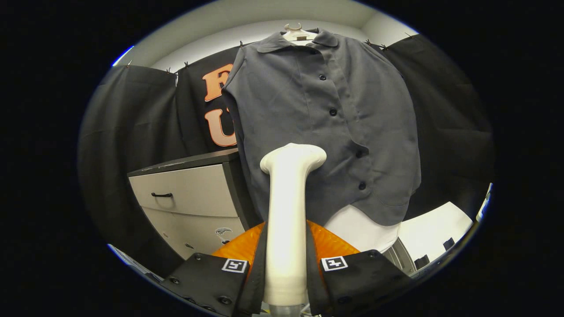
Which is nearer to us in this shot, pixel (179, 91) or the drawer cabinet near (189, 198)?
The drawer cabinet near (189, 198)
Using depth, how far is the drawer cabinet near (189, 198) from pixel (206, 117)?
85.4 centimeters
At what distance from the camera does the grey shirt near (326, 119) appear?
26.8 centimeters
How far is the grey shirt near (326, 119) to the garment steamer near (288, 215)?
23.0 centimeters
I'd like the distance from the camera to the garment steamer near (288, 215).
11.6 centimeters
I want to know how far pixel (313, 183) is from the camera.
28.1 centimeters
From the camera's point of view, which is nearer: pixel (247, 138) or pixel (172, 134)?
Pixel (247, 138)
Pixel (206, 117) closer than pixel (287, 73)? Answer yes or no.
No
